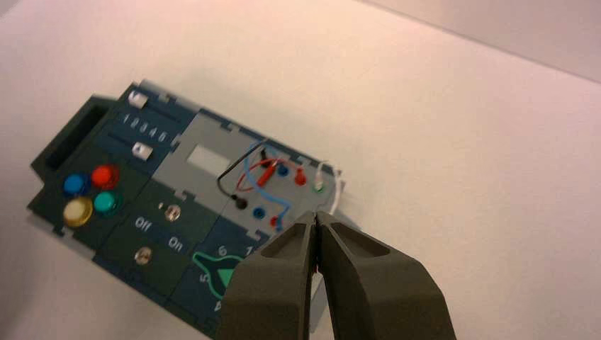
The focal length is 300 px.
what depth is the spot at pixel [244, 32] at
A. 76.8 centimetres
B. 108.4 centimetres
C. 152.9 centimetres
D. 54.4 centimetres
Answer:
D
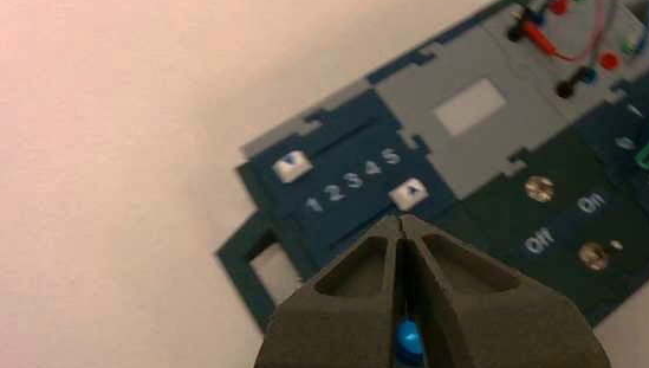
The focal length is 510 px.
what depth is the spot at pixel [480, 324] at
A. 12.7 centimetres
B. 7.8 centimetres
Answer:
B
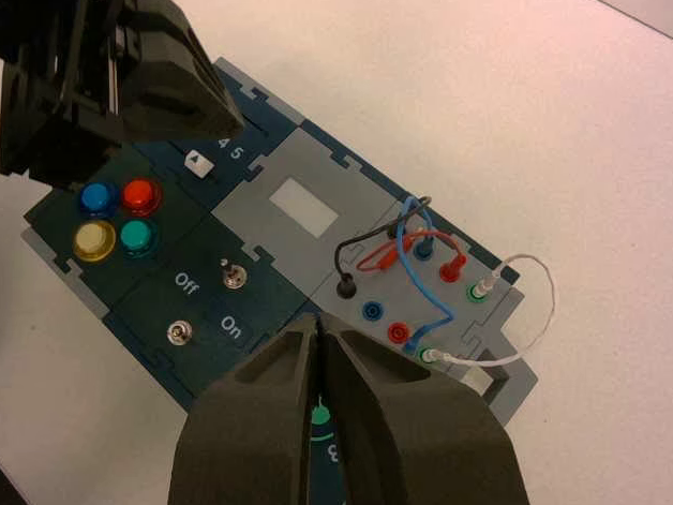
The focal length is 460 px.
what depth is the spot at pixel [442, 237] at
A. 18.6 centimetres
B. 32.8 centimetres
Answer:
B
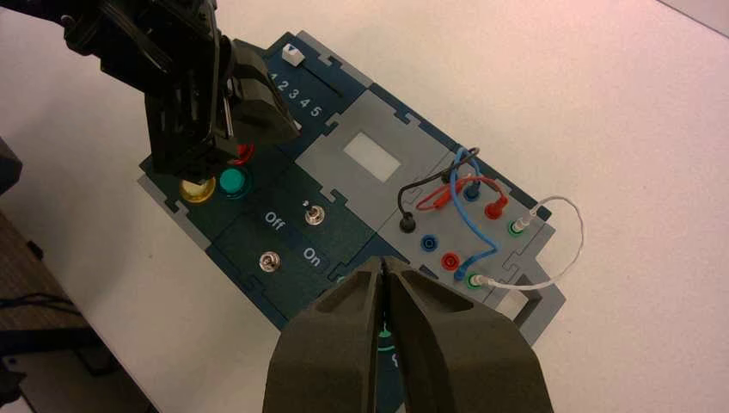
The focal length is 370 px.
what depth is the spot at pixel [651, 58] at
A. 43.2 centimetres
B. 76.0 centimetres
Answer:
A
